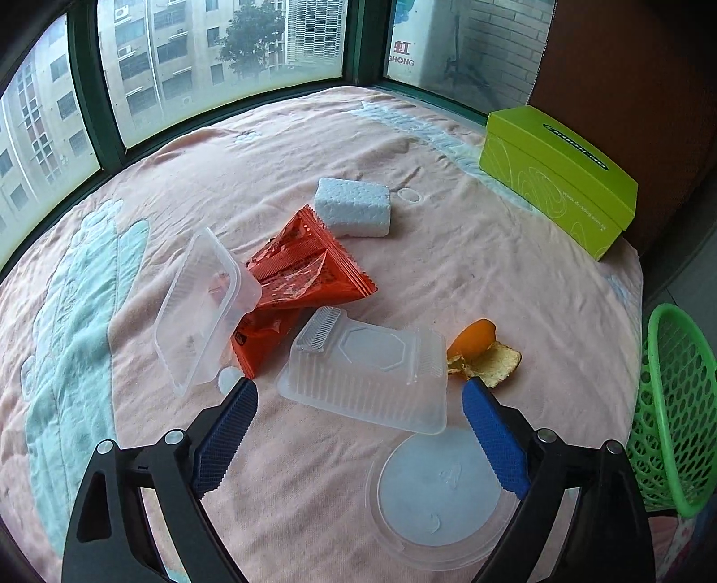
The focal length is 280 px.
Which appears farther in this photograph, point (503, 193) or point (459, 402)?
point (503, 193)

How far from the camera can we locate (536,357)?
0.559 ft

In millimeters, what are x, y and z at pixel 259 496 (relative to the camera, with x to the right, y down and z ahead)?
(-54, 105, 117)

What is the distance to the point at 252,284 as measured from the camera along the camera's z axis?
0.133m

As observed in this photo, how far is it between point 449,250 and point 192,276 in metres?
0.196

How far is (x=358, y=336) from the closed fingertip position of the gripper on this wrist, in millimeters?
21

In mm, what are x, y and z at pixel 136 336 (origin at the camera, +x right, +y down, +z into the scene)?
(-170, 24, 161)

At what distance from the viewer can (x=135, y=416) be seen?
130 mm

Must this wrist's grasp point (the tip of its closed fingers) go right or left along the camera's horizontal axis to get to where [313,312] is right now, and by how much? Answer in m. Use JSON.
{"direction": "left", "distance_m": 0.029}

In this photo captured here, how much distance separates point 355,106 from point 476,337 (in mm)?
487

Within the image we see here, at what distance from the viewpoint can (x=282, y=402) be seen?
14.9 centimetres

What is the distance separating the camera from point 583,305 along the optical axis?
199 mm

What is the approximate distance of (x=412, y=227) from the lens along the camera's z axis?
235 millimetres

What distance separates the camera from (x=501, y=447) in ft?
0.238

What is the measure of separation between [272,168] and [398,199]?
151 mm

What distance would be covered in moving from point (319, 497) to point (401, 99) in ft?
2.197

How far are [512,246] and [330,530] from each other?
0.269 meters

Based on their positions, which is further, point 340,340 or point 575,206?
point 575,206

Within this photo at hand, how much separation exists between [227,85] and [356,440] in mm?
640

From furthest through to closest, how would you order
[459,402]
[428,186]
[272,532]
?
1. [428,186]
2. [459,402]
3. [272,532]

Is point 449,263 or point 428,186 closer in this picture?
point 449,263

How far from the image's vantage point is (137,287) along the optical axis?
18.5cm

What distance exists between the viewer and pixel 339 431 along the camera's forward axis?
0.467 feet

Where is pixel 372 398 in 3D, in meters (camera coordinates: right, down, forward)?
(0.007, 0.045, 0.127)

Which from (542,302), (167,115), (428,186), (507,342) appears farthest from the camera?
(167,115)

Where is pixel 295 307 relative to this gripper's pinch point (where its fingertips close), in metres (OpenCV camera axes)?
(-0.035, -0.034, 0.022)

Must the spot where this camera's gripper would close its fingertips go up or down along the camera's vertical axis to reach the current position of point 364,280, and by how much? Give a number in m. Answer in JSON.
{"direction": "up", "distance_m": 0.049}
